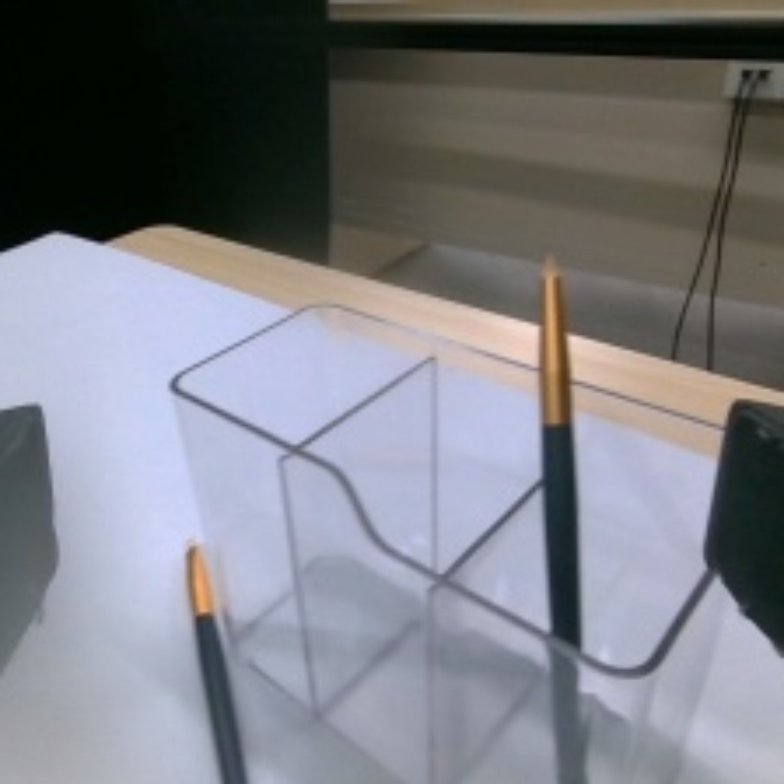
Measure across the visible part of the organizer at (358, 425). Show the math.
True size ≈ 11.5 cm
Edges: (369, 754), (494, 357)
Size in the image = √((494 - 369)² + (754 - 357)²) = 416 px
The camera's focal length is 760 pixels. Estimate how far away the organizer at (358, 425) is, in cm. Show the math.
Distance = focal length × true size / size in the image = 760 × 11.5 / 416 = 21.0 cm
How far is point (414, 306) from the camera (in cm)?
50.0
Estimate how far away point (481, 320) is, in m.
0.478
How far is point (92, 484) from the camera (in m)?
0.332
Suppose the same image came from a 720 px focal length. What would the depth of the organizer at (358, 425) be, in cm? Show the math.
Distance = focal length × true size / size in the image = 720 × 11.5 / 416 = 19.9 cm
